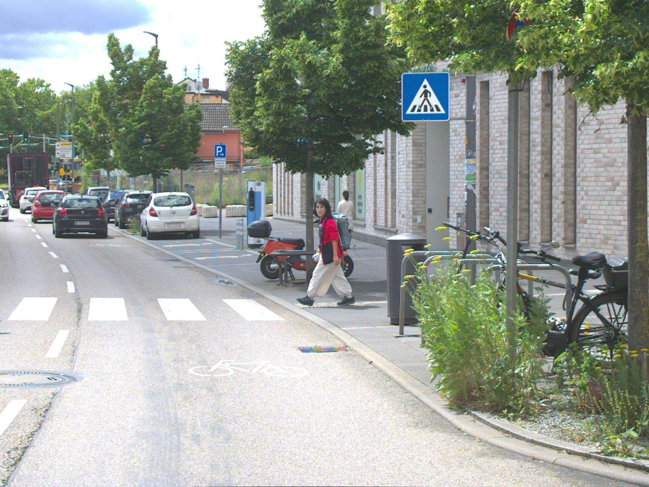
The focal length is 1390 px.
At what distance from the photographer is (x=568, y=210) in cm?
2590

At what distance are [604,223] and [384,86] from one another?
4.86 meters

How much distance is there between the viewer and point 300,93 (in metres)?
22.1

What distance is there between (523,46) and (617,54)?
6.47ft

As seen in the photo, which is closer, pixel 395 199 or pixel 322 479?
pixel 322 479

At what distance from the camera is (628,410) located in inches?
324

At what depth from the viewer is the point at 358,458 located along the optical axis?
27.5 ft

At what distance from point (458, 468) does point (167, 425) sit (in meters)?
2.23

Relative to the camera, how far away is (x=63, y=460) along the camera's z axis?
813 cm

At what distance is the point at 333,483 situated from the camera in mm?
7580

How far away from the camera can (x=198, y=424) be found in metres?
9.46

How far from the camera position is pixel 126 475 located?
771 centimetres

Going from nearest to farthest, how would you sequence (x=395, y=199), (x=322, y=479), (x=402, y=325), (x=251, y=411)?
1. (x=322, y=479)
2. (x=251, y=411)
3. (x=402, y=325)
4. (x=395, y=199)

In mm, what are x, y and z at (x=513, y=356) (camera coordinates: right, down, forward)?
(1314, 781, 9676)

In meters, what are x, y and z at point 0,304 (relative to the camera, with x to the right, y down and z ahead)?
(-4.55, 0.85, 19.40)

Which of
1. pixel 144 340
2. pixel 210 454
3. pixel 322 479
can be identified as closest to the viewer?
pixel 322 479

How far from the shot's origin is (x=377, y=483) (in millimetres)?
7563

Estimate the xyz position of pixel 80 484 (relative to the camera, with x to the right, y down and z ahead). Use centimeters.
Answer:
(-132, 130, 752)

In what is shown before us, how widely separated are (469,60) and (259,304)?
10389mm

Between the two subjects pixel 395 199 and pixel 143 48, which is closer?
pixel 395 199

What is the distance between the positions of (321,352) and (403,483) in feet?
22.1

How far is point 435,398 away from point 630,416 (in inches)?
108

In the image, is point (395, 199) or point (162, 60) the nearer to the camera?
point (395, 199)
